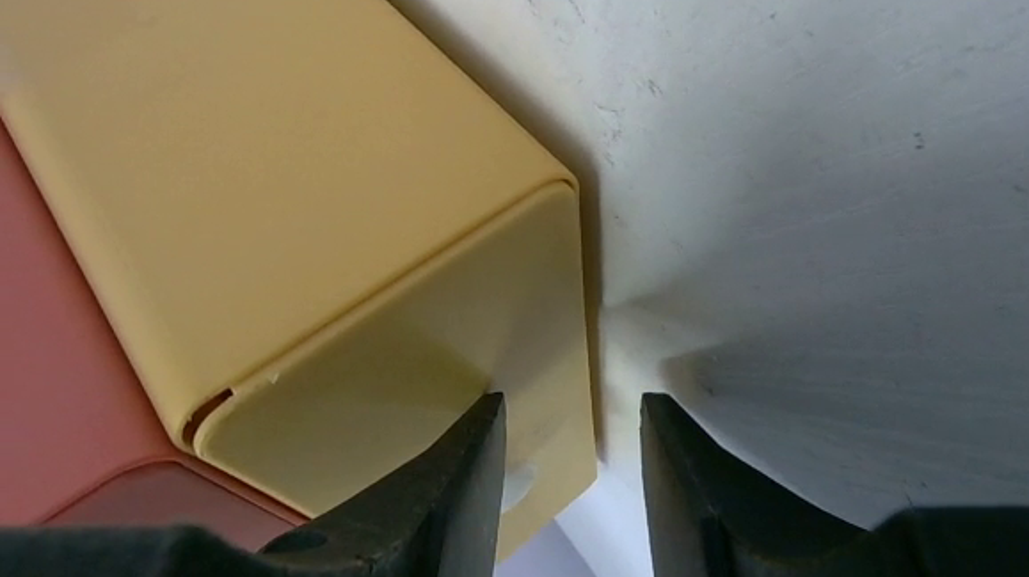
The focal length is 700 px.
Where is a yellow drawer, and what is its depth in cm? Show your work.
Pixel: (267, 141)
Endpoints: (128, 357), (428, 39)
Apparent size = √((428 − 128)² + (357 − 39)²) = 437 px
Actual size ≈ 7.1 cm
Depth = focal length × actual size ÷ apparent size = 700 × 7.1 ÷ 437 = 11.4 cm
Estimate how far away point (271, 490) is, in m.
0.108
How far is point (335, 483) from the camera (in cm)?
12.1
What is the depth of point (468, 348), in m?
0.124
